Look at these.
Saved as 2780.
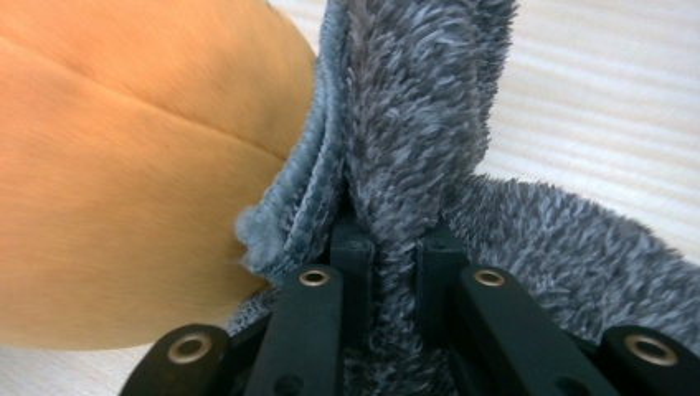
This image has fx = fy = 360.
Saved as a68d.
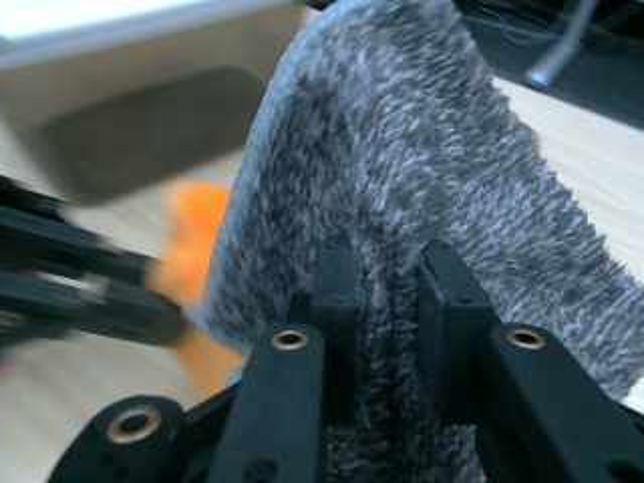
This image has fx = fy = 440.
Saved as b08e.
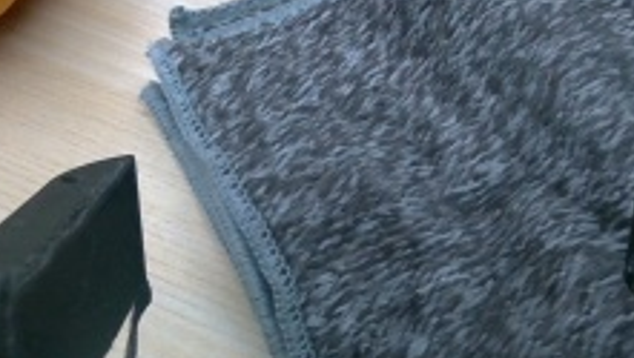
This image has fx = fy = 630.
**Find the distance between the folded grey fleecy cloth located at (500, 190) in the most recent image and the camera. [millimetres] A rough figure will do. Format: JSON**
{"value_mm": 143}

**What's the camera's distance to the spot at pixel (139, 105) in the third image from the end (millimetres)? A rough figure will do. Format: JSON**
{"value_mm": 79}

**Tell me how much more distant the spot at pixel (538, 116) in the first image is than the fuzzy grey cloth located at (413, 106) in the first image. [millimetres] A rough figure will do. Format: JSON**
{"value_mm": 83}

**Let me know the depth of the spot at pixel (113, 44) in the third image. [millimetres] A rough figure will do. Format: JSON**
{"value_mm": 190}

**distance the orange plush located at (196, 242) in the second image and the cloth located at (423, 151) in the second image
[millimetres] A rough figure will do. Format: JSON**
{"value_mm": 111}

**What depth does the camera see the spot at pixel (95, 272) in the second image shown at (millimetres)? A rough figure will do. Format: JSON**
{"value_mm": 185}

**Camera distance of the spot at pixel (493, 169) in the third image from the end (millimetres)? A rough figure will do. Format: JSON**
{"value_mm": 150}

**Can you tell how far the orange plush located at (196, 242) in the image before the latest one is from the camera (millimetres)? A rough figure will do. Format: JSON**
{"value_mm": 185}

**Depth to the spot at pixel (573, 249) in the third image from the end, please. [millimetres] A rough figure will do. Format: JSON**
{"value_mm": 110}

